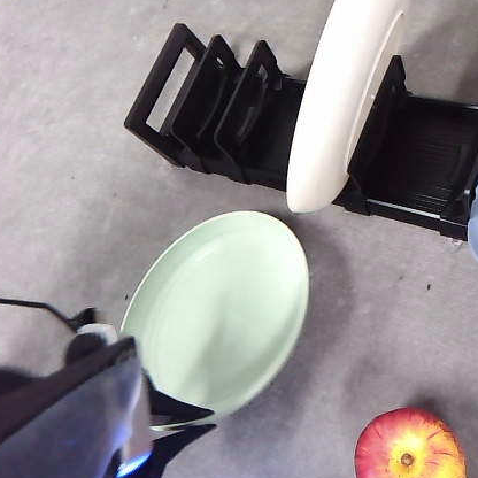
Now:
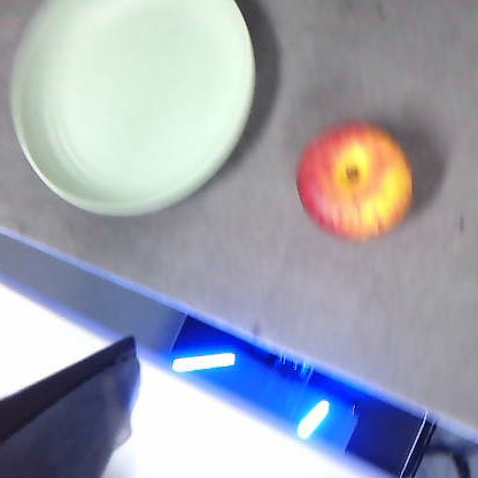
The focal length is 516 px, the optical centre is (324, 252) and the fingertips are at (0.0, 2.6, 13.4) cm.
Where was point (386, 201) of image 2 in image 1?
out of view
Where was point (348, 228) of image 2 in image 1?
out of view
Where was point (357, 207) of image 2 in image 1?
out of view
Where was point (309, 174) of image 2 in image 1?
[367, 460]
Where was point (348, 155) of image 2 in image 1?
[403, 444]
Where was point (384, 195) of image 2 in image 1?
out of view
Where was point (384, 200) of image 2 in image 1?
out of view
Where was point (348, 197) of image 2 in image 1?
out of view
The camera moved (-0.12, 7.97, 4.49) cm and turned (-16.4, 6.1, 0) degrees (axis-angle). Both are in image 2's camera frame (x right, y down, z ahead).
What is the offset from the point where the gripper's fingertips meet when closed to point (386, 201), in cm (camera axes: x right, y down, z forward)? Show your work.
Match in image 1: out of view, so can't triangulate
Depth by eye ≈ 29.9 cm
Right of the camera = (x - centre x) · depth / focal length = (386 - 324) · 29.9 / 516 = 3.6 cm
Down from the camera = (y - centre y) · depth / focal length = (201 - 252) · 29.9 / 516 = -3.0 cm
From the fingertips = (right, down, depth) - fingertips = (3.6, -3.0, 29.9) - (0.0, 2.6, 13.4) = (3.6, -5.6, 16.5) cm
If I closed now, would that point be between the fingertips? no
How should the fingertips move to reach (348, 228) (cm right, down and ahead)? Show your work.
Match in image 1: out of view, so can't triangulate
Depth by eye ≈ 30.6 cm
Right of the camera = (x - centre x) · depth / focal length = (348 - 324) · 30.6 / 516 = 1.4 cm
Down from the camera = (y - centre y) · depth / focal length = (228 - 252) · 30.6 / 516 = -1.4 cm
From the fingertips = (right, down, depth) - fingertips = (1.4, -1.4, 30.6) - (0.0, 2.6, 13.4) = (1.4, -4.0, 17.2) cm
If I closed now, would that point be between the fingertips? no
